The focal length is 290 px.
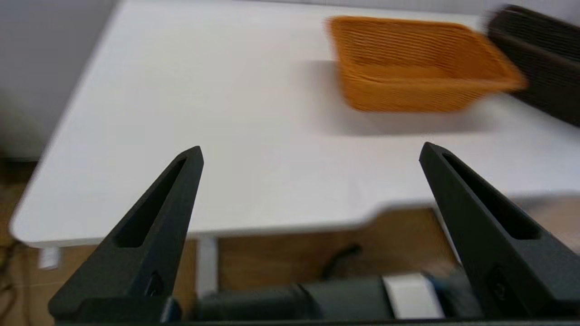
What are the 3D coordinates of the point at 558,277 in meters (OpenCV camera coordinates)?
(0.058, 0.025, 0.064)

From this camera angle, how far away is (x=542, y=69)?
1.739 feet

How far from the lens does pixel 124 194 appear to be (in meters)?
0.346

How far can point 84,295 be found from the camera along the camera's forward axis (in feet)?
0.202

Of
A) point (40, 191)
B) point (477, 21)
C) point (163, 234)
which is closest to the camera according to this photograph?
point (163, 234)

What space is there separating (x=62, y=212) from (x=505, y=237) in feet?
1.307

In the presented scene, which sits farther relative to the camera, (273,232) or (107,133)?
(107,133)

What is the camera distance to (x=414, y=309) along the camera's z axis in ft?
1.062

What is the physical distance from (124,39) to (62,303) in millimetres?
586

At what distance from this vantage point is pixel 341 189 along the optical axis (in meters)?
0.394

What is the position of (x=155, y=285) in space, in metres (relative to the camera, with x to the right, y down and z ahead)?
(-0.036, 0.031, 0.076)

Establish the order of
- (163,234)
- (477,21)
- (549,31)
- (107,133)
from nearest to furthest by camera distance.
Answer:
(163,234) → (107,133) → (549,31) → (477,21)

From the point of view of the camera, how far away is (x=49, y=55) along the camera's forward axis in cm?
75.8

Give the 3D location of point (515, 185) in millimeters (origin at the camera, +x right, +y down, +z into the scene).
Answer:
(342, 29, 448)

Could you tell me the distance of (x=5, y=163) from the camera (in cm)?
105.9

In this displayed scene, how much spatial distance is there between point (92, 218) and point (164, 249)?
1.010 ft

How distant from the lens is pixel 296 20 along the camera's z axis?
64.8cm

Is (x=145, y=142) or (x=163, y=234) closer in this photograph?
(x=163, y=234)

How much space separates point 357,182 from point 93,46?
0.776 meters

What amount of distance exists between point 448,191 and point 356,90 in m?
0.376

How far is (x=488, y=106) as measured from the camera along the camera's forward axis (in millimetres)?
562

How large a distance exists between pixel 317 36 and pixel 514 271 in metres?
0.625

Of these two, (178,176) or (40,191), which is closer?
(178,176)
